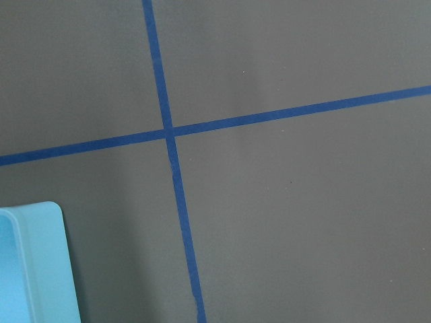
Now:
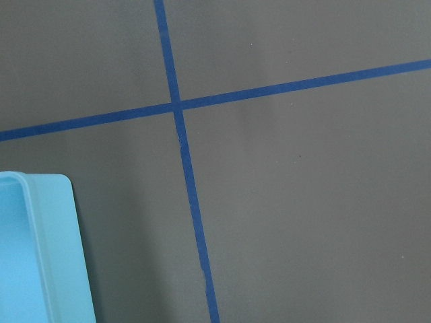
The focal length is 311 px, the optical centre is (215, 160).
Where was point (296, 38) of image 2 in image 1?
[287, 66]
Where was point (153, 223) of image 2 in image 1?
[145, 249]
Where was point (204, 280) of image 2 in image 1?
[195, 306]
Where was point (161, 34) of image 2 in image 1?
[153, 61]
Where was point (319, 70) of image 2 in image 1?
[310, 98]
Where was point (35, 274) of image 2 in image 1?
[23, 303]
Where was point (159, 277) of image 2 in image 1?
[150, 304]
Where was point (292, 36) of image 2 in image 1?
[283, 64]
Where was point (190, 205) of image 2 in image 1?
[182, 232]
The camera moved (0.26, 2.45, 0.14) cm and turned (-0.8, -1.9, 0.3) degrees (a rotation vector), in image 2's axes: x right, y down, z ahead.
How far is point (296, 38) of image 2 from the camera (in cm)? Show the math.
Same point in image 1: (287, 66)
Lens distortion: small
Corrected for the turn = (287, 66) rotated by (0.8, 1.9, -0.3) degrees = (298, 60)
Parallax in y = 60 - 38 = 22 px
Pixels from centre = 60 - 160 = -100 px
Depth = (focal length * move down - pixels from centre * move ahead) / parallax = (311 * 2.45 - (-100) * 0.14) / 22 = (761.95 - (-14)) / 22 = 775.95 / 22 = 35.3 cm
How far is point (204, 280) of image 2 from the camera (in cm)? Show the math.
Same point in image 1: (195, 306)
Lens distortion: small
Corrected for the turn = (195, 306) rotated by (0.8, 1.9, -0.3) degrees = (206, 301)
Parallax in y = 301 - 280 = 21 px
Pixels from centre = 301 - 160 = 141 px
Depth = (focal length * move down - pixels from centre * move ahead) / parallax = (311 * 2.45 - 141 * 0.14) / 21 = (761.95 - 19.74) / 21 = 742.21 / 21 = 35.3 cm
